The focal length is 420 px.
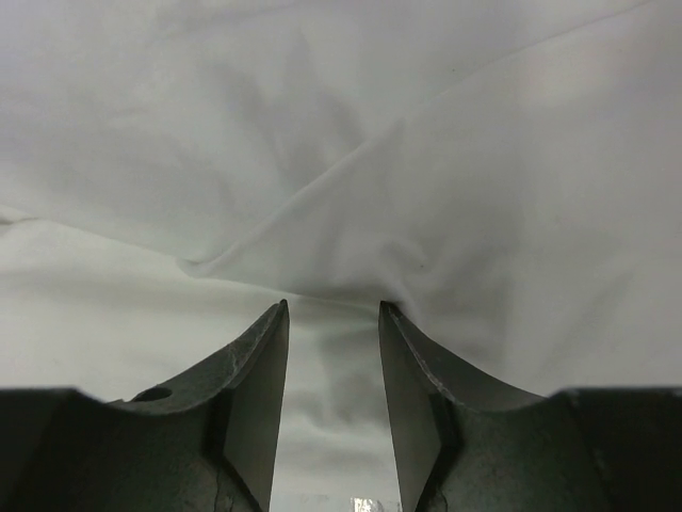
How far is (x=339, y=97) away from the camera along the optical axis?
0.146 metres

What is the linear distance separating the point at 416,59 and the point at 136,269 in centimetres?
14.8

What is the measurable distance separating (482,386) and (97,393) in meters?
0.204

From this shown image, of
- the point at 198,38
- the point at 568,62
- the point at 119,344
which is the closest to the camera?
the point at 568,62

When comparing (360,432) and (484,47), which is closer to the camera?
(484,47)

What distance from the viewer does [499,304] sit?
0.462ft

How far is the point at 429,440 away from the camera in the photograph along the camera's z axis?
0.227 feet

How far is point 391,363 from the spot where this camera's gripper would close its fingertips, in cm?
3.7

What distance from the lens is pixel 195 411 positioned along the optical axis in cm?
5.7

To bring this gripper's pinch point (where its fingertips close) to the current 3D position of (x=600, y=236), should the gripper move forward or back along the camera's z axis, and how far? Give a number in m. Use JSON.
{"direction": "back", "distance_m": 0.022}

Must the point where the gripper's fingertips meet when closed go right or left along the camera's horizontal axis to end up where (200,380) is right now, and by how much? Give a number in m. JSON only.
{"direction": "left", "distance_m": 0.025}

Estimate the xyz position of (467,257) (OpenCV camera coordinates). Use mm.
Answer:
(44, 0, 142)

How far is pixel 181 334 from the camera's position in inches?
7.40

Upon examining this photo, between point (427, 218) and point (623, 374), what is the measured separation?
0.262ft

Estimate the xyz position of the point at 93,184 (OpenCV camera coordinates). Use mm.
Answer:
(-111, -33, 187)

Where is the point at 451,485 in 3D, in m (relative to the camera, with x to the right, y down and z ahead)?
(0.017, 0.035, 0.063)

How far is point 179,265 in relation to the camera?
0.600 feet

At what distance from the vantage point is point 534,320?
138mm

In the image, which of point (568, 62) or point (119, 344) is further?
point (119, 344)

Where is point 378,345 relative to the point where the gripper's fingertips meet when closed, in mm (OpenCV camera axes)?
(17, 12, 8)

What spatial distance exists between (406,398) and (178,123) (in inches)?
5.58

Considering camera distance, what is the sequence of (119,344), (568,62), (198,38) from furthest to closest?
(119,344), (198,38), (568,62)

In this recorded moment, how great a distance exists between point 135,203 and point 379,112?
113mm

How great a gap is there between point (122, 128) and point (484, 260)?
0.522ft

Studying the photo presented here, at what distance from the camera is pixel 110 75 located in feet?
0.584

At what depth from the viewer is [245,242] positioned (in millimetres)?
168
